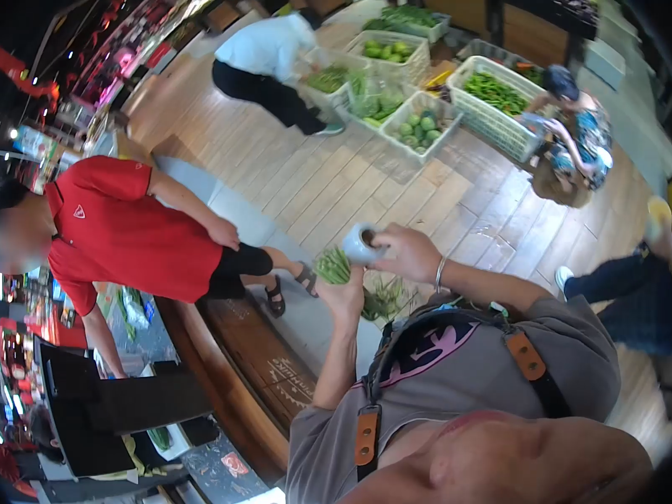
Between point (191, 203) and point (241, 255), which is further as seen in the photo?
point (241, 255)

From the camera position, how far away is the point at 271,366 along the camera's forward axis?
1218 mm

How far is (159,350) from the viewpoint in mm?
909

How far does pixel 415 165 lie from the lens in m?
1.61

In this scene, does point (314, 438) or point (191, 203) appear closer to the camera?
point (314, 438)

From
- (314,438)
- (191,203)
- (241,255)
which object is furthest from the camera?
(241,255)

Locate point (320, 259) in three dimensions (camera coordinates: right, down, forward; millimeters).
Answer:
(-21, 10, 358)

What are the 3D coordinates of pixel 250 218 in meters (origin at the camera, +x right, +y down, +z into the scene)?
(-0.672, -0.269, 1.969)

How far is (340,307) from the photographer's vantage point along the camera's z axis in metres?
0.38

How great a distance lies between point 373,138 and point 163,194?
151.9 cm

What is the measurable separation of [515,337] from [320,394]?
309 millimetres

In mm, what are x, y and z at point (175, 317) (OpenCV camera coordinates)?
(-818, 335, 1109)

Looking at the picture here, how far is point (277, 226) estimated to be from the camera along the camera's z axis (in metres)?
1.81

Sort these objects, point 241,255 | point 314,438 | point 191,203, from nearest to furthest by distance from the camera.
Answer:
point 314,438, point 191,203, point 241,255

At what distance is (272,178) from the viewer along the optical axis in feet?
6.58

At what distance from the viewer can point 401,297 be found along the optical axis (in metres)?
0.67

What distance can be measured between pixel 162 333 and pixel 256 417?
1.832 feet

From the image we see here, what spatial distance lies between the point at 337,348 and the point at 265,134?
2269 mm

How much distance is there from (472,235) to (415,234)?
3.925 feet

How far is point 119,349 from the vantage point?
1080mm

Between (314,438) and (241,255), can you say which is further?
(241,255)

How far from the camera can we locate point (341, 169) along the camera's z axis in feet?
5.78

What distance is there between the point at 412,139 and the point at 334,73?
3.020 feet
